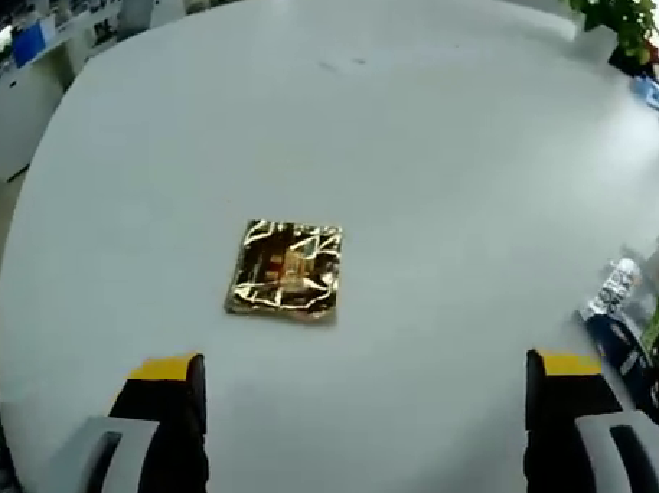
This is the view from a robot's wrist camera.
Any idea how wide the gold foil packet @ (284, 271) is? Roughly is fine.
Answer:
I'd put it at 6 cm.
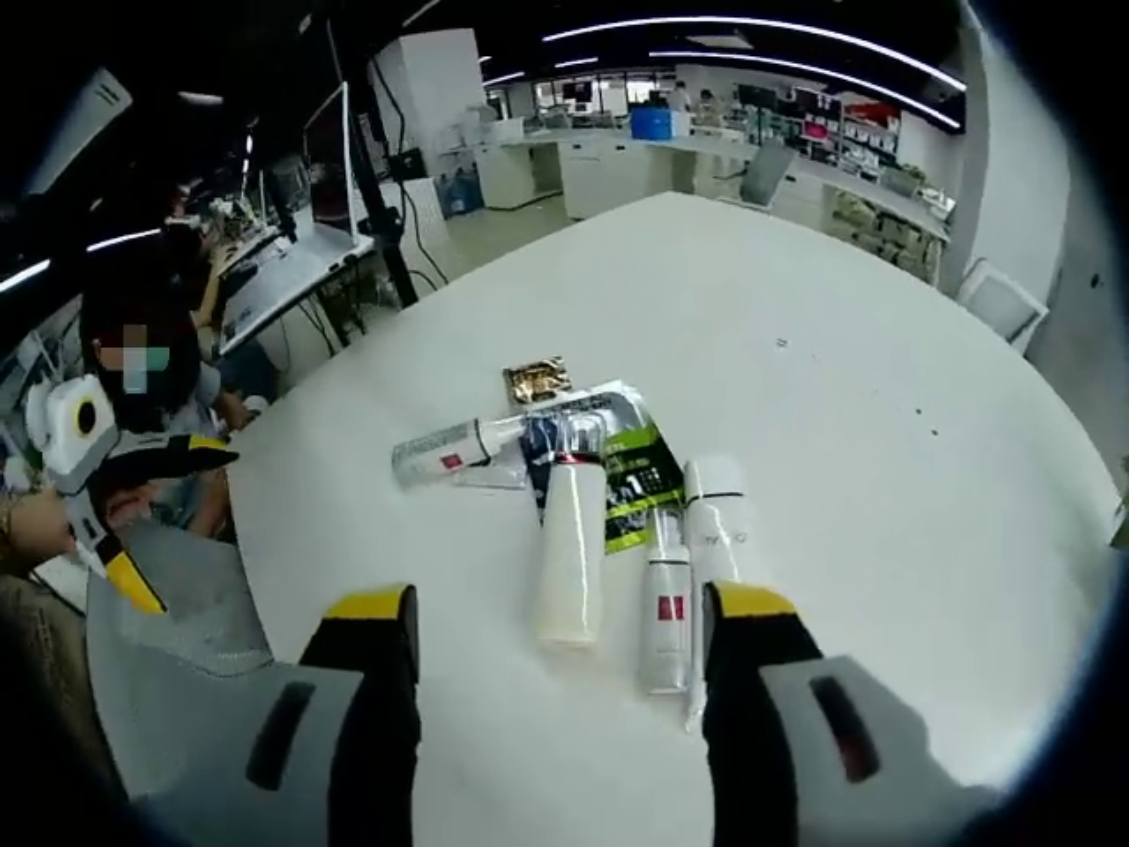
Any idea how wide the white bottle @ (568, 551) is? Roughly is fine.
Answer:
I'd put it at 4 cm.
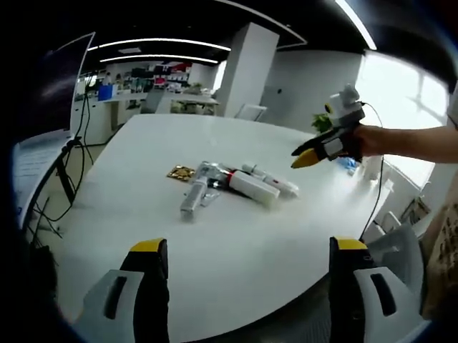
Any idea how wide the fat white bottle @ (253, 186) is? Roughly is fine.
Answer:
I'd put it at 5 cm.
